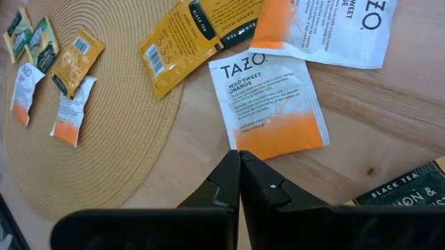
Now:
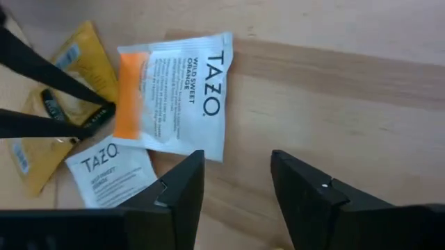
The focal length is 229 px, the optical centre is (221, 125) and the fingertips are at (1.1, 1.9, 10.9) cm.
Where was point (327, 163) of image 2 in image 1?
out of view
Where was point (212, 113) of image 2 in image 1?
[372, 27]
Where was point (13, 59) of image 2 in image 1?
out of view
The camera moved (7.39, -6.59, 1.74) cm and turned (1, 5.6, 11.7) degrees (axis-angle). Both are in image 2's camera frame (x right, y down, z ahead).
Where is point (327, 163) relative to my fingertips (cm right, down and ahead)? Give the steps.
In image 1: out of view, so can't triangulate
Estimated depth: about 10.3 cm
Right of the camera = (x - centre x) * depth / focal length = (327 - 221) * 10.3 / 229 = 4.8 cm
Down from the camera = (y - centre y) * depth / focal length = (163 - 125) * 10.3 / 229 = 1.7 cm
Offset = (right, down, depth) - fingertips = (4.8, 1.7, 10.3) - (1.1, 1.9, 10.9) = (3.7, -0.2, -0.6) cm
Between the fingers? maybe
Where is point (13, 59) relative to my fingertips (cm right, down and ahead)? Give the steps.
In image 1: out of view, so can't triangulate
Estimated depth: about 11.3 cm
Right of the camera = (x - centre x) * depth / focal length = (13 - 221) * 11.3 / 229 = -10.3 cm
Down from the camera = (y - centre y) * depth / focal length = (59 - 125) * 11.3 / 229 = -3.3 cm
Offset = (right, down, depth) - fingertips = (-10.3, -3.3, 11.3) - (1.1, 1.9, 10.9) = (-11.4, -5.2, 0.4) cm
Between the fingers? no
